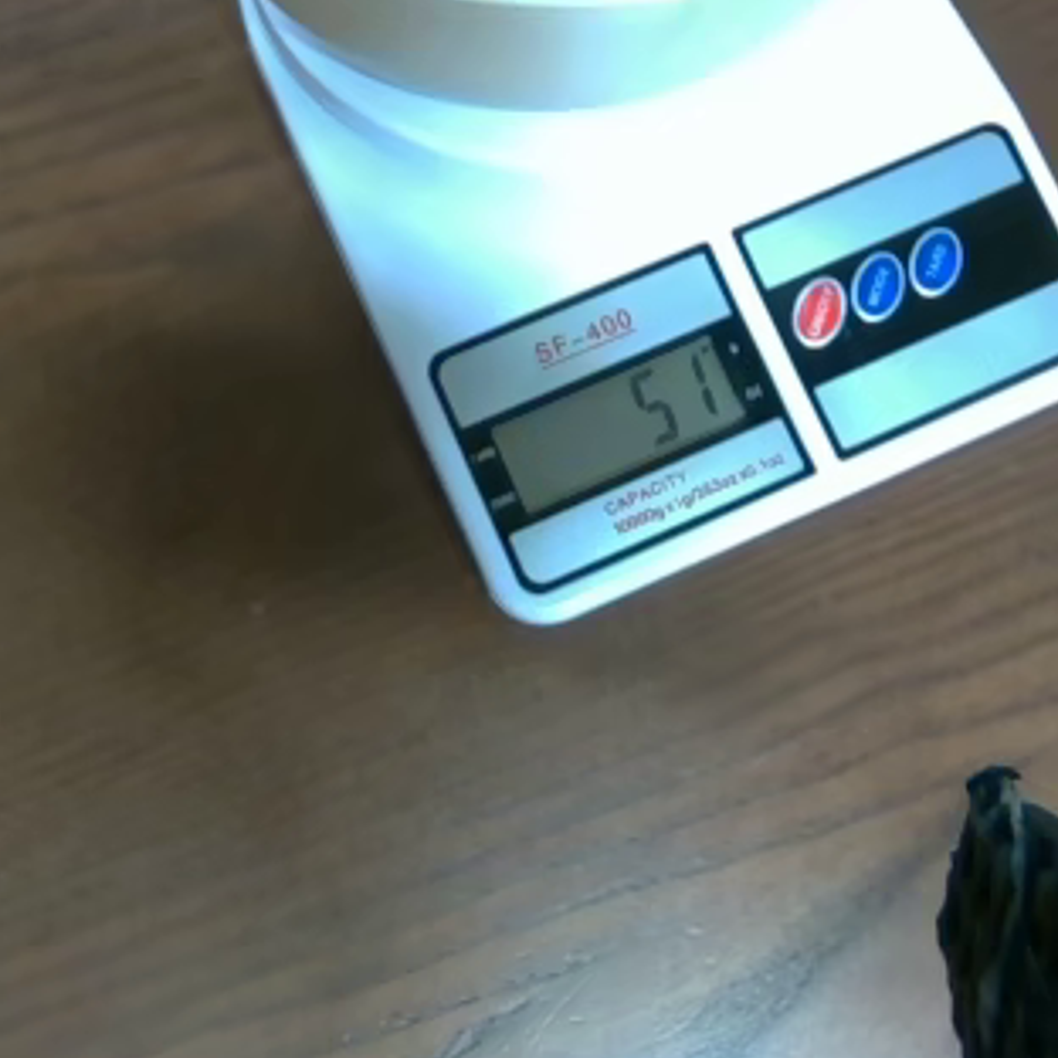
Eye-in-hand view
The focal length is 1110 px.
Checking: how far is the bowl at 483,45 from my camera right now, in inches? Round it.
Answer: About 7 inches from the camera.
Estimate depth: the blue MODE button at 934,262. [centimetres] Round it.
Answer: The camera is 24 centimetres from the blue MODE button at 934,262.
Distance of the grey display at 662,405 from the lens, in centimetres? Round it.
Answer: Around 23 centimetres.
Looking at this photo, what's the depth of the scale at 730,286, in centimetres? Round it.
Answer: Around 24 centimetres.
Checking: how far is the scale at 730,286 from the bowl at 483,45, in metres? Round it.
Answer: They're about 0.09 metres apart.
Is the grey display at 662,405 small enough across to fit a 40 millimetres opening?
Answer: yes
